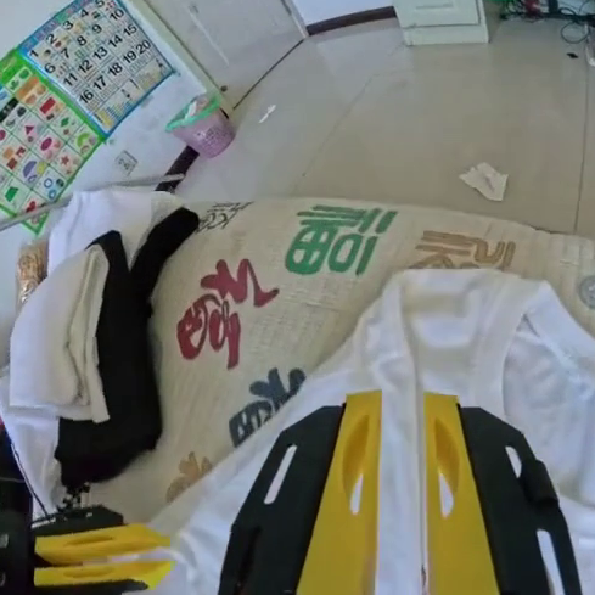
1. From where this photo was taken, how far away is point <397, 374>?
about 25 cm
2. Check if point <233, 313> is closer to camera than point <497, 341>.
no
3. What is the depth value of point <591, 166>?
about 76 cm
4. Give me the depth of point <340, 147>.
about 133 cm
